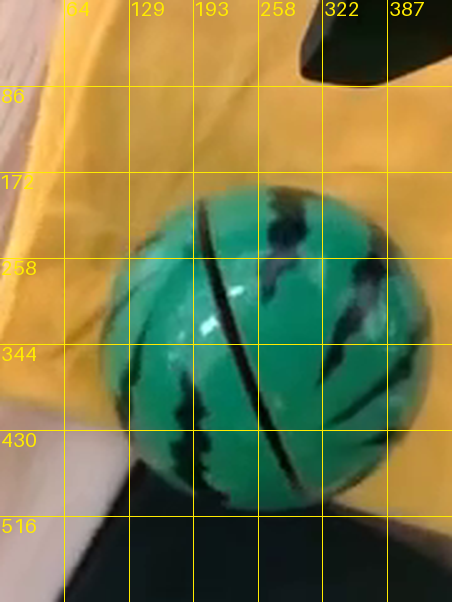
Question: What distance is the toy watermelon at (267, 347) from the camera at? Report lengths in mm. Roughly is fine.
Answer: 132 mm.

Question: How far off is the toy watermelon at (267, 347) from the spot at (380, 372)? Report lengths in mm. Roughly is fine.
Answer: 20 mm.

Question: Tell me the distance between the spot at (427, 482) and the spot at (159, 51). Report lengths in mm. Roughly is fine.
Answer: 115 mm.

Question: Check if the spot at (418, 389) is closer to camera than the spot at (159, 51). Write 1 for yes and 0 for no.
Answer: 1

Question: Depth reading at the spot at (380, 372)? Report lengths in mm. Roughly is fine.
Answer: 136 mm.

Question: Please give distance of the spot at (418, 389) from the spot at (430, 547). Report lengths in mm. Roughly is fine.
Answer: 80 mm.

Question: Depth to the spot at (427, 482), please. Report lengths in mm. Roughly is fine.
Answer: 195 mm.

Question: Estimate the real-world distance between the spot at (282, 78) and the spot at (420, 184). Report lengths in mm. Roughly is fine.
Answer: 38 mm.

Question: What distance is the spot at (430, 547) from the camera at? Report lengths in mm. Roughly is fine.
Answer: 208 mm.

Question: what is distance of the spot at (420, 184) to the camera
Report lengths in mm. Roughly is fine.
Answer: 191 mm.

